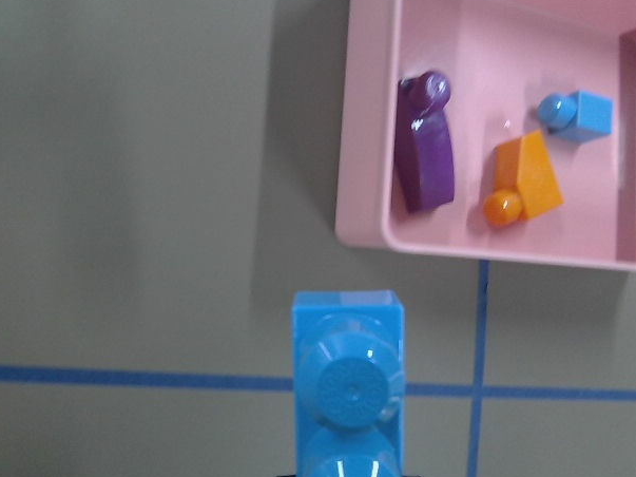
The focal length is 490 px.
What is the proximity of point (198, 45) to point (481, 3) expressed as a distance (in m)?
0.247

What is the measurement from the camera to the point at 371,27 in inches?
12.70

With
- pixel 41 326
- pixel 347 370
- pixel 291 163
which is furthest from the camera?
pixel 291 163

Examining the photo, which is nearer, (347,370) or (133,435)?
(347,370)

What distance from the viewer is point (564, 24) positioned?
1.485 feet

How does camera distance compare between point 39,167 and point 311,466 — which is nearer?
point 311,466

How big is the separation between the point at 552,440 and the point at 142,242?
372 mm

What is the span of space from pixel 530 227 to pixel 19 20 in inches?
16.33

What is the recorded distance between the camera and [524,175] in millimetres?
393

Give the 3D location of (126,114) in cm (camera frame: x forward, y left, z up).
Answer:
(33.1, 13.0, 8.4)

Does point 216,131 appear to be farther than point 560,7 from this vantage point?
No

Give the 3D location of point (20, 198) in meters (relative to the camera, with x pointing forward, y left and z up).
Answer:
(0.308, 0.188, 0.025)

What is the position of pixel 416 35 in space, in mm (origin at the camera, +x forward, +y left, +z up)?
(403, -80, 166)

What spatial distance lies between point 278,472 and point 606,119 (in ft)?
1.276

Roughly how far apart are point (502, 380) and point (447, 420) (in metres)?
0.060

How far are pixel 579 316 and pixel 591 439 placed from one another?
10.9 cm

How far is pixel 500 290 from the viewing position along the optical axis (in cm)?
41.4

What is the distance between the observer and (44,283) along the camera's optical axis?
30.9cm

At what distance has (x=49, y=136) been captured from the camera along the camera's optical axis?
0.315m

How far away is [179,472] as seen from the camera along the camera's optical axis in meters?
0.326

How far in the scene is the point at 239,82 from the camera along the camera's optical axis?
358 mm

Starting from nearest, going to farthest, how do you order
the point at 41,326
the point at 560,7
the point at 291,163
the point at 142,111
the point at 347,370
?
the point at 347,370
the point at 41,326
the point at 142,111
the point at 291,163
the point at 560,7

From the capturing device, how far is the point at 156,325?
32.8 cm
